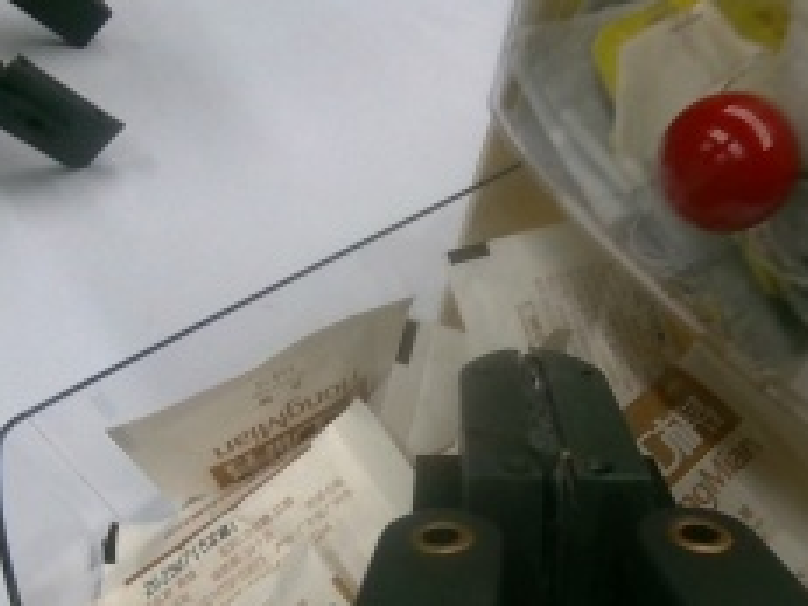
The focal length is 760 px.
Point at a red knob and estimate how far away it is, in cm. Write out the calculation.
Location: (732, 159)
Endpoints: (680, 113), (774, 207)
Span in pixels = sqrt((774 - 680)^2 + (207 - 113)^2) = 133 px
True span: about 1.6 cm
Distance = focal length * true span / span in pixels = 760 * 1.6 / 133 = 9.1 cm
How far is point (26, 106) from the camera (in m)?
0.248
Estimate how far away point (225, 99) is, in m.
0.322
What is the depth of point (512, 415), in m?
0.099
